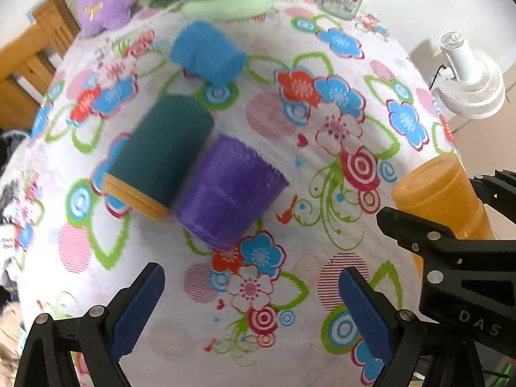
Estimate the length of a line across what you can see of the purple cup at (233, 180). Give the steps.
Real span ≈ 7.1 cm
Edge pixels: (190, 231), (257, 153)
Span in pixels = √((257 − 190)² + (231 − 153)²) = 103 px
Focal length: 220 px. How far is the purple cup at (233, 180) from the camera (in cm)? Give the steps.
Depth = focal length × real span ÷ span in pixels = 220 × 7.1 ÷ 103 = 15.2 cm
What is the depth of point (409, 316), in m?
0.06
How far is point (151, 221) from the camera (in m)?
0.20
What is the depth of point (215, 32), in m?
0.20
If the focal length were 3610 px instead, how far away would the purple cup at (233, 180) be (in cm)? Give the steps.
Depth = focal length × real span ÷ span in pixels = 3610 × 7.1 ÷ 103 = 248.8 cm
